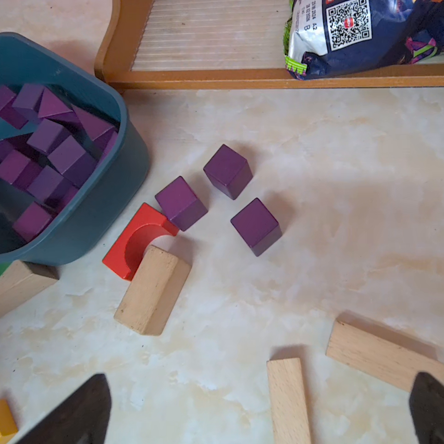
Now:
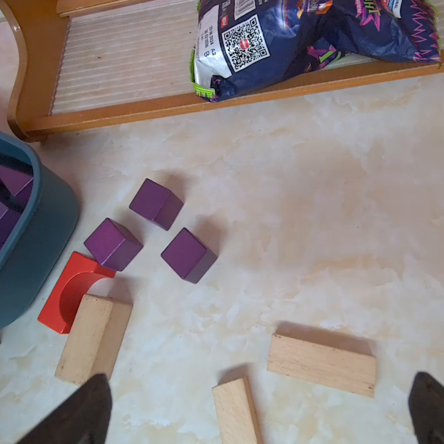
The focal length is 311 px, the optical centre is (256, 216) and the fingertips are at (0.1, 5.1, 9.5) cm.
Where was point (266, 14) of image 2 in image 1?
out of view
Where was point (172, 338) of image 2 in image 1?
[227, 305]
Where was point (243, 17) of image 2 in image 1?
out of view
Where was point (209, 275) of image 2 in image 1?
[271, 251]
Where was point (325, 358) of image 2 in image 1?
[389, 354]
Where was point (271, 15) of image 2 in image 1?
out of view
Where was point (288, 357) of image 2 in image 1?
[350, 346]
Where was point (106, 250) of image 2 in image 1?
[175, 207]
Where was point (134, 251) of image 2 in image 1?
[199, 214]
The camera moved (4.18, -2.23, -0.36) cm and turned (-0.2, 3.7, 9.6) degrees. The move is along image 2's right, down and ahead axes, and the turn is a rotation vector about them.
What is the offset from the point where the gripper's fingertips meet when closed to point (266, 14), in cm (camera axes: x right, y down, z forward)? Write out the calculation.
In image 1: out of view, so can't triangulate
Depth by eye ≈ 24.5 cm
Right of the camera ≈ 0.8 cm
Down from the camera ≈ -14.8 cm
From the fingertips = (right, down, depth) − fingertips = (0.8, -14.8, 24.5) − (0.1, 5.1, 9.5) = (0.7, -19.9, 15.0) cm
Would closing now pinch that exact spot? no
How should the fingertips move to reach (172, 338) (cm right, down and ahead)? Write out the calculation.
In image 1: (227, 305)
Lens distortion: small
Corrected for the turn = (227, 305) rotated by (0.2, -3.7, -9.6) degrees = (222, 310)
Parallax in x = 222 − 172 = 50 px
Pixels from centre = 222 − 256 = -34 px
Depth = (focal length × move right − pixels from centre × move ahead) ÷ parallax = (311 × 4.18 − (-34) × (-0.36)) ÷ 50 = (1299.98 − 12.24) ÷ 50 = 1287.74 ÷ 50 = 25.8 cm
Right of the camera ≈ -7.0 cm
Down from the camera ≈ 9.5 cm
From the fingertips = (right, down, depth) − fingertips = (-7.0, 9.5, 25.8) − (0.1, 5.1, 9.5) = (-7.1, 4.4, 16.3) cm
Would closing now pinch that exact spot? no
